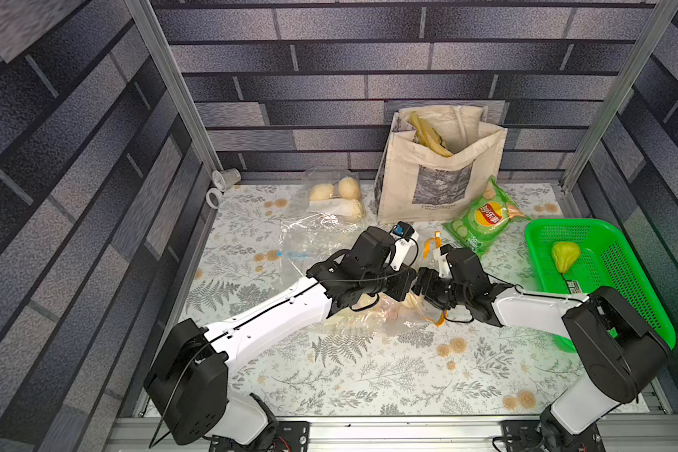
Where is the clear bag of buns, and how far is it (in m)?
(335, 193), 1.139 m
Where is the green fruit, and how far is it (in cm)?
(564, 253), 98.8 cm
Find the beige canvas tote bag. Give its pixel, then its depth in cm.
(435, 161), 90.2 cm
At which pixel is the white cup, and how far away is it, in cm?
(222, 178), 116.9 cm
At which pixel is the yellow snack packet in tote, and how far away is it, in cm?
(426, 134), 97.4 cm
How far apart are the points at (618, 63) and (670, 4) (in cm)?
16.1
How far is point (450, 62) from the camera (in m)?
0.966
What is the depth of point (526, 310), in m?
0.605
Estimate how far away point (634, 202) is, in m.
0.955
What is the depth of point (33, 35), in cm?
57.8
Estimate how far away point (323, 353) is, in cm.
87.4
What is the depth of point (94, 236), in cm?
70.9
